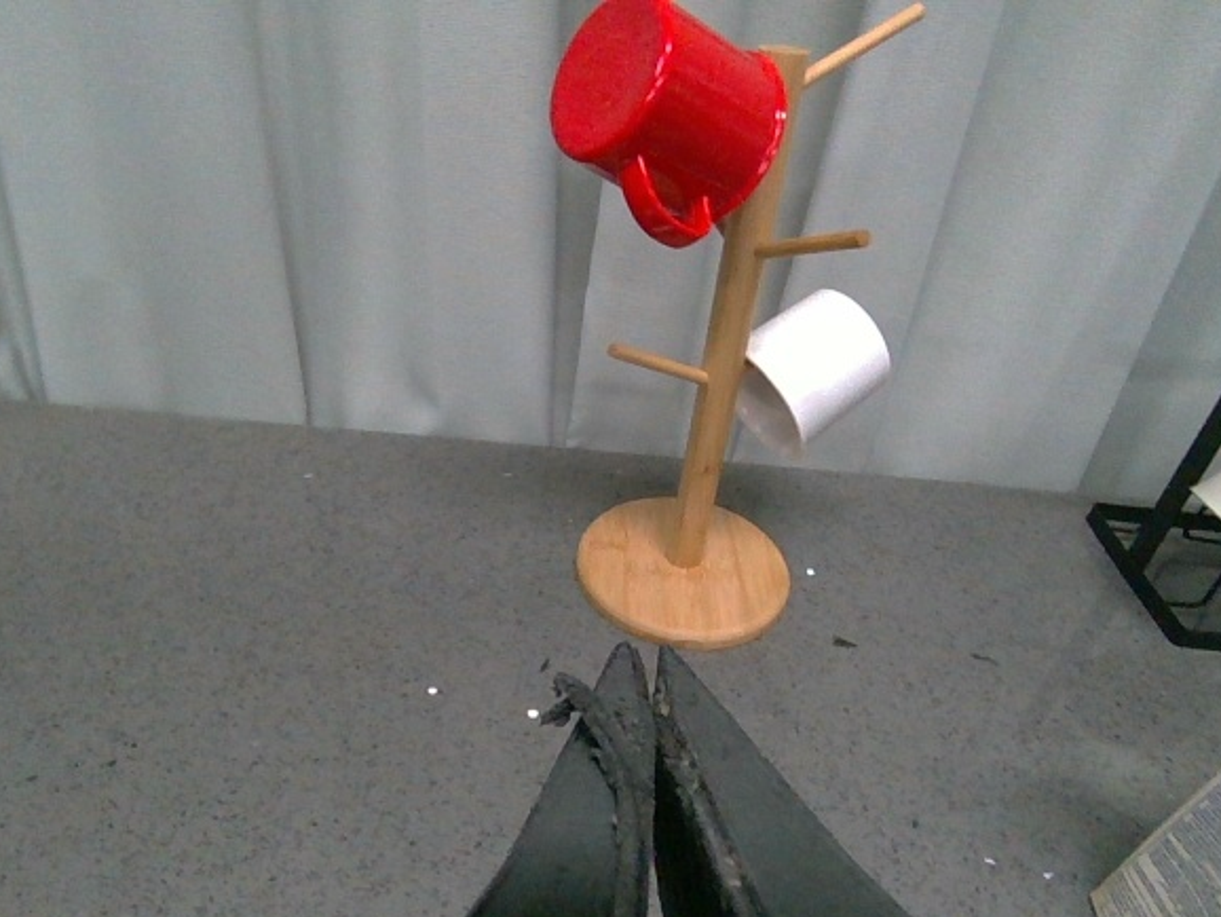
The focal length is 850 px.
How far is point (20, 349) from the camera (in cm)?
62.6
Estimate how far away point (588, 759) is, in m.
0.078
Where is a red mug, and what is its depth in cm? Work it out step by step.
Location: (662, 104)
Edge pixels: (603, 175), (728, 43)
Apparent size = √((728 − 603)² + (175 − 43)²) = 182 px
Physical size ≈ 6.9 cm
Distance = focal length × physical size / apparent size = 850 × 6.9 / 182 = 32.2 cm
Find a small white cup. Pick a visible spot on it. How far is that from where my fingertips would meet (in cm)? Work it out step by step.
Where the fingertips would meet: at (628, 697), depth ≈ 10.2 cm
Small white cup: at (816, 358), depth ≈ 43.5 cm
Forward = object depth − fingertip depth = 43.5 − 10.2 = 33.3 cm
Right of the fingertips ≈ 12.6 cm
Down from the fingertips ≈ -10.5 cm
Straight-line distance = √(forward² + right² + down²) = √(33.3² + 12.6² + (-10.5)²) = 37.1 cm
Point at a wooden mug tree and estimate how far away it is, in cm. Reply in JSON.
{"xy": [679, 571], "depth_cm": 51.2}
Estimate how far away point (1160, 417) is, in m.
0.625
